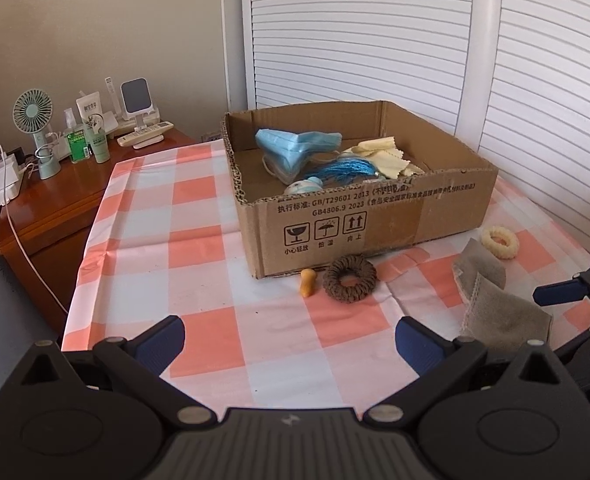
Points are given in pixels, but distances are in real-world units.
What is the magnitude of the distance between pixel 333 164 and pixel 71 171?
0.574 metres

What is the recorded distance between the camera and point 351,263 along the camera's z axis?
0.270m

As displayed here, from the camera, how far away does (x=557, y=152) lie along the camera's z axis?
36.7 cm

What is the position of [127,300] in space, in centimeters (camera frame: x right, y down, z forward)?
(-14.3, 5.2, 25.0)

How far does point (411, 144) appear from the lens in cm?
41.6

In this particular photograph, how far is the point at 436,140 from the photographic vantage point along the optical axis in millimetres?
359

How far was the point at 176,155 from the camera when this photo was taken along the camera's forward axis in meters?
0.464

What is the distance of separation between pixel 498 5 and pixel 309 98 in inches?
22.11

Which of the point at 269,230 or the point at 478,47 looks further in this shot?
the point at 478,47

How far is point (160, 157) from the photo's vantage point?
46.7 cm

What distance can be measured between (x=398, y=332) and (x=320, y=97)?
2.537 feet

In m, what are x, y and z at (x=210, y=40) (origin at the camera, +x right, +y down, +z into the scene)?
(-0.262, -0.623, 0.861)

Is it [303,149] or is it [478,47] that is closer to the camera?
[303,149]

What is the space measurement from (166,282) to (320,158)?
0.243 meters

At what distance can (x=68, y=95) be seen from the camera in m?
0.666

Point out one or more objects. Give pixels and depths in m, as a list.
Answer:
- wooden nightstand (58,192): 0.518 m
- small fan (33,114): 0.500 m
- cardboard box (381,228): 0.269 m
- orange earplug (307,282): 0.257 m
- cream scrunchie (499,242): 0.299 m
- brown scrunchie (349,280): 0.264 m

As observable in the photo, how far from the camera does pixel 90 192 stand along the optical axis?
505 millimetres

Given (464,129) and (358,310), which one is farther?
(464,129)
